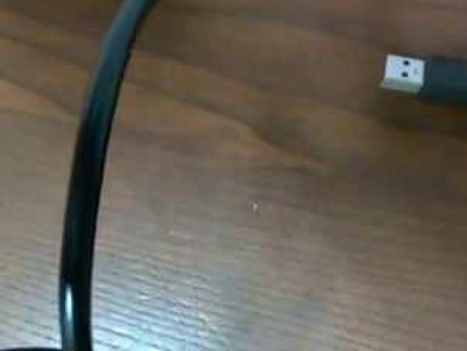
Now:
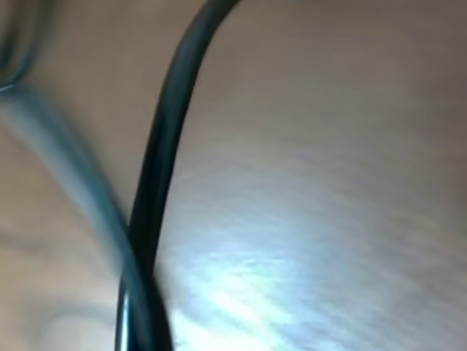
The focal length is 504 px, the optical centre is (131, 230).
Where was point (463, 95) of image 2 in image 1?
[187, 275]
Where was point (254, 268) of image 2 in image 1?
out of view
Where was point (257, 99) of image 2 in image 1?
[41, 290]
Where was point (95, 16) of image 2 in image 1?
out of view
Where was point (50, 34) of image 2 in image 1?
out of view
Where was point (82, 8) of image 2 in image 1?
out of view
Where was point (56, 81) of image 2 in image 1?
out of view
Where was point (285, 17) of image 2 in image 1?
[51, 223]
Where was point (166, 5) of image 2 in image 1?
out of view
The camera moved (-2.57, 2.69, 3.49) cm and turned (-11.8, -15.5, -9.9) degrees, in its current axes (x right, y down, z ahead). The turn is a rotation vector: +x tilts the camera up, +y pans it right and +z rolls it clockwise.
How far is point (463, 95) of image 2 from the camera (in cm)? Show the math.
In image 1: (187, 275)
Lens distortion: small
With the camera's turn undone = (187, 275) rotated by (11.8, 15.5, 9.9) degrees = (333, 192)
Shift in x = 333 − 463 = -130 px
Pixels from centre = 333 − 131 = 202 px
Depth = (focal length × move right − pixels from centre × move ahead) / shift = (504 × (-2.57) − 202 × 3.49) / (-130) = (-1295.28 − 704.98) / (-130) = -2000.26 / (-130) = 15.4 cm
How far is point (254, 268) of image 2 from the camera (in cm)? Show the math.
In image 1: out of view, so can't triangulate
Depth ≈ 19.2 cm
